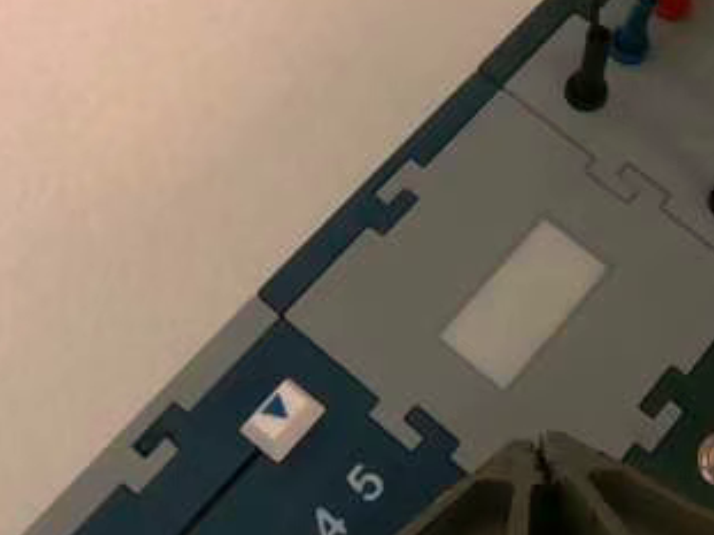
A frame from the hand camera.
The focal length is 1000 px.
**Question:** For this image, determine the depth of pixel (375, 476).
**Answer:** about 0.272 meters

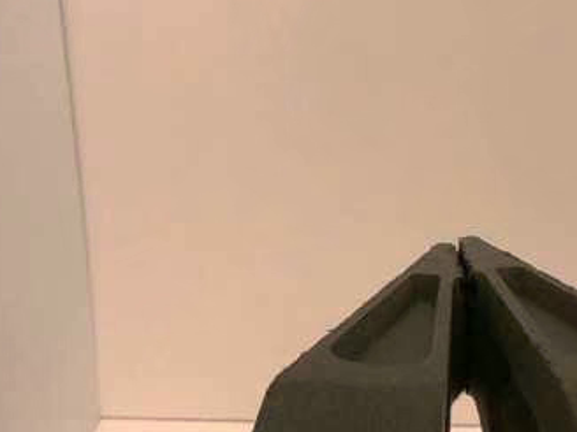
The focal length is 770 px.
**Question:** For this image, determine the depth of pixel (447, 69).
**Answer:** about 0.559 meters

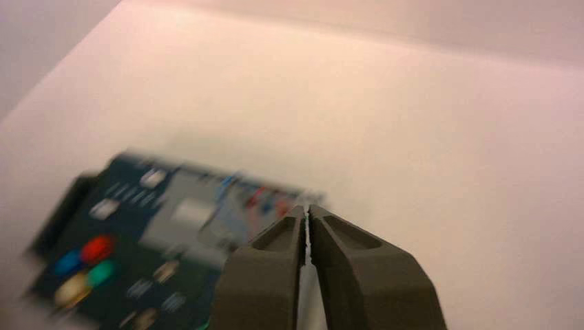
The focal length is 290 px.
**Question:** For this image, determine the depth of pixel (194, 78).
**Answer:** about 0.604 meters

